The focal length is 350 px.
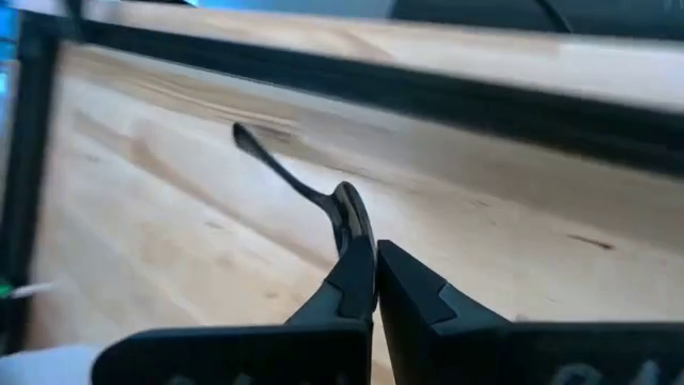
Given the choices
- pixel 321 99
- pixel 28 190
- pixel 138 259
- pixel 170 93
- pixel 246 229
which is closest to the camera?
pixel 321 99

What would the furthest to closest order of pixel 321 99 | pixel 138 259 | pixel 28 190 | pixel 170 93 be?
pixel 28 190 → pixel 138 259 → pixel 170 93 → pixel 321 99

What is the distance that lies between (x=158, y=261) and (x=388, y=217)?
0.22 m

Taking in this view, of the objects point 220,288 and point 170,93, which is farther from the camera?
point 170,93

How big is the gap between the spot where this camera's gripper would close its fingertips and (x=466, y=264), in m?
0.07

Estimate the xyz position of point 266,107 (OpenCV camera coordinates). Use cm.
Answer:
(-5.3, -5.5, 22.6)

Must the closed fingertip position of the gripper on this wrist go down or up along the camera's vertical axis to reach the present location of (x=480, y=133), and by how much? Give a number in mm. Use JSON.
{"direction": "up", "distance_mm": 45}

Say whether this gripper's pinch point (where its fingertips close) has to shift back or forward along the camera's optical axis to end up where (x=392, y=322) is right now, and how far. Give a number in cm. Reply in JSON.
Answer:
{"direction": "back", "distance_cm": 2.7}

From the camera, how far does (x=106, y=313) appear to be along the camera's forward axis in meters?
0.34

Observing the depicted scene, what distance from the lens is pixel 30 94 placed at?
40.9 centimetres

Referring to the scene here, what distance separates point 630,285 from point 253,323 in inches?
8.11

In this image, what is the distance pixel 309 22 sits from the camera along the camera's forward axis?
0.647 ft

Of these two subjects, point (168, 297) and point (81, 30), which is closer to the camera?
point (168, 297)

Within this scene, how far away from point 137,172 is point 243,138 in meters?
0.14

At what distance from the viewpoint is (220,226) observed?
9.83 inches

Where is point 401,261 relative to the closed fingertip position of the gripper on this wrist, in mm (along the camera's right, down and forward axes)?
(3, -1, -22)

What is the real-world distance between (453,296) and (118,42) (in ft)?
1.22

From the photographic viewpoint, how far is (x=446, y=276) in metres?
0.17

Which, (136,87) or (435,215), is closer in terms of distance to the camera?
(435,215)

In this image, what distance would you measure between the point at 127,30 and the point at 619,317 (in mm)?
385

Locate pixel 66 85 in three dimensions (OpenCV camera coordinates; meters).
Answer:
(-0.317, -0.121, 0.386)

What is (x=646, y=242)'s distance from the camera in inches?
4.97

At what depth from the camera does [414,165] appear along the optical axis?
0.568 feet

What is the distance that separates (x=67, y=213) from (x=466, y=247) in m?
0.43

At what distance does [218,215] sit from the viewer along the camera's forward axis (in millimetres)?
251

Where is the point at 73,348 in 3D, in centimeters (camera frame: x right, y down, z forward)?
(-29.0, 16.4, 36.1)

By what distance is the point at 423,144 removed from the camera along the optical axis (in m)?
0.17
